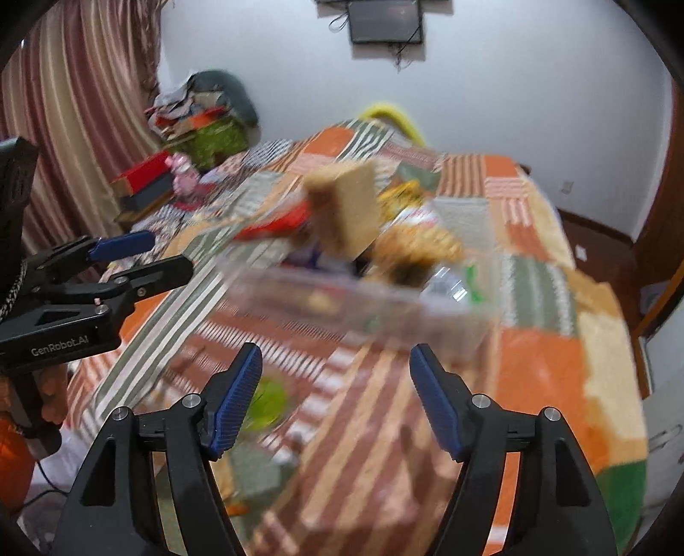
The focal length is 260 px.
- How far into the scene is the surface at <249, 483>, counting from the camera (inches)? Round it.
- 6 in.
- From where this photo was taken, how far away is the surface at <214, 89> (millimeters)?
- 1256 mm.
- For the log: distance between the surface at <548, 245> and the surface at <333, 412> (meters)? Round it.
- 0.48 m.
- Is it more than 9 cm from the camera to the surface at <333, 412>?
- Yes.
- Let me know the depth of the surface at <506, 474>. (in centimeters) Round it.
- 11 cm.
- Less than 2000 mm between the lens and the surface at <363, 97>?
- Yes.
